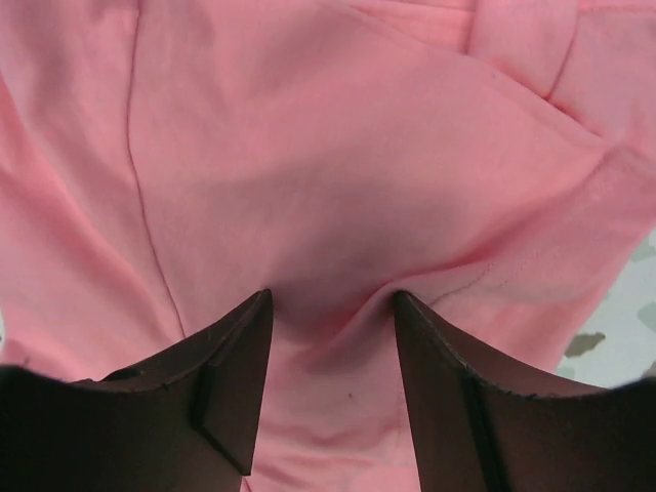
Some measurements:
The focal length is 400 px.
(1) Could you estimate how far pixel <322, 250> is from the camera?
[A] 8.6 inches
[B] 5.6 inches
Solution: B
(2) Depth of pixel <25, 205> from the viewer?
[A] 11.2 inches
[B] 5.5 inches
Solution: B
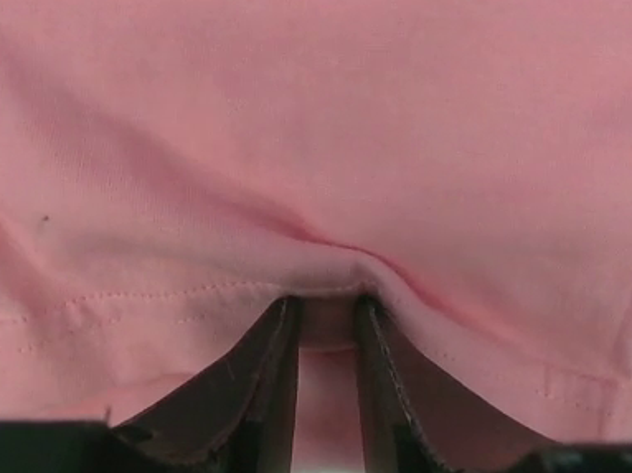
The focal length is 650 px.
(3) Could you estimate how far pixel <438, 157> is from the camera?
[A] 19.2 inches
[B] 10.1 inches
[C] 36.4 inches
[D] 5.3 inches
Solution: D
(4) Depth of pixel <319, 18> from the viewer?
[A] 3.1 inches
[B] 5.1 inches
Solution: B
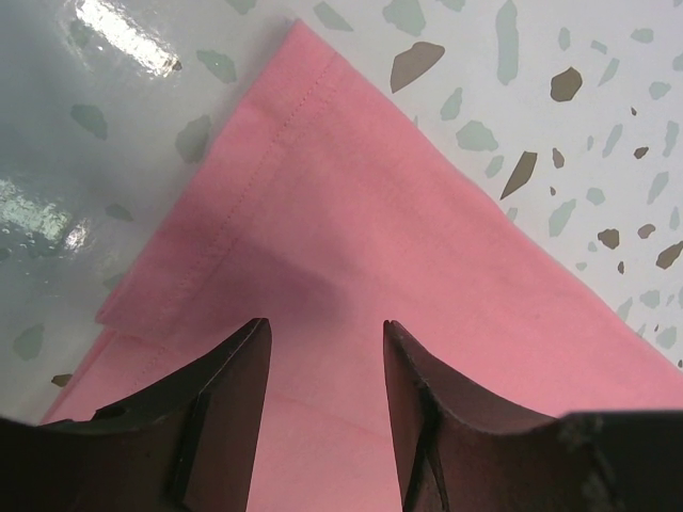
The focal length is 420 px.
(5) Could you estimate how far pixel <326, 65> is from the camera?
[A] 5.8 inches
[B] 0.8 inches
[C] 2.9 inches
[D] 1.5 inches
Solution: A
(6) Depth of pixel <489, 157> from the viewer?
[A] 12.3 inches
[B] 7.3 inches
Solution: B
